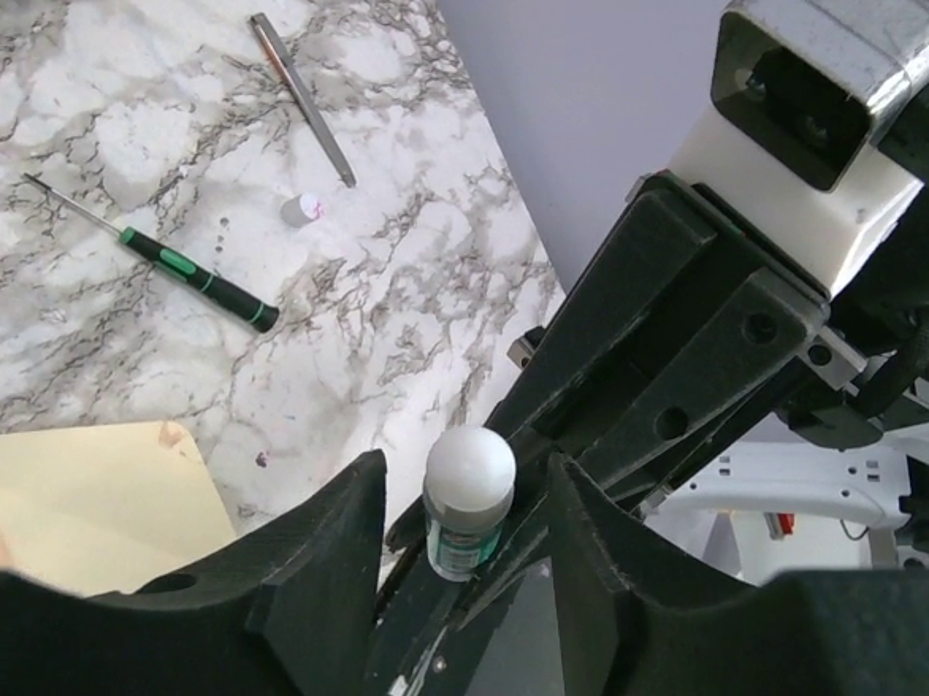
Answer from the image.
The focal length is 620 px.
<question>I need the approach-axis distance from the fingertips to the green-handled screwdriver. In metres, please. Just the number.</question>
<answer>0.207</answer>
<question>Sideways, where's the green-handled screwdriver compared to the fingertips (metres)?</question>
<answer>0.155 left</answer>
